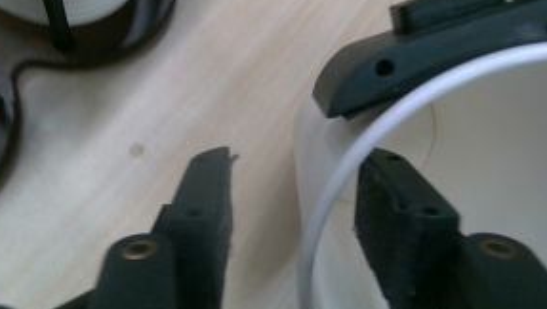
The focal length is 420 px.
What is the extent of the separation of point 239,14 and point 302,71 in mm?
45

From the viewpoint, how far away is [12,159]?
0.541 feet

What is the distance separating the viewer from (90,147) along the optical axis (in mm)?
177

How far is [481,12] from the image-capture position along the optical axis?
7.1cm

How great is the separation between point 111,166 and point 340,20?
0.493 feet

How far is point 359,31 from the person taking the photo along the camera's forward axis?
0.797 ft

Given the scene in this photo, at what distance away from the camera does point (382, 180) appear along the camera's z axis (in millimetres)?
86

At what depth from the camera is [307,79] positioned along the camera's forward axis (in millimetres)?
224

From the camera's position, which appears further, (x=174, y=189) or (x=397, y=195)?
(x=174, y=189)

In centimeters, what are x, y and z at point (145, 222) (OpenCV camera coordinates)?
(-5.6, 3.0, 17.9)

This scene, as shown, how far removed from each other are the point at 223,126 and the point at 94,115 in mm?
59

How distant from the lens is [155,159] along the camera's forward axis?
186 mm

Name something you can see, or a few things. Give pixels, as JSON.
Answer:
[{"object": "cup", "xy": [519, 174]}]

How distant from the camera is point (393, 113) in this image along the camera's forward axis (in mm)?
72

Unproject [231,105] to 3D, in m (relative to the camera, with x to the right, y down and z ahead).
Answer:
(-0.021, -0.024, 0.205)

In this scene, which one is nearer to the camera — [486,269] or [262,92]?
[486,269]

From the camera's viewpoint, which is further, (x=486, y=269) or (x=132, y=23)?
(x=132, y=23)

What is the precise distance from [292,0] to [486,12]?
17.5cm
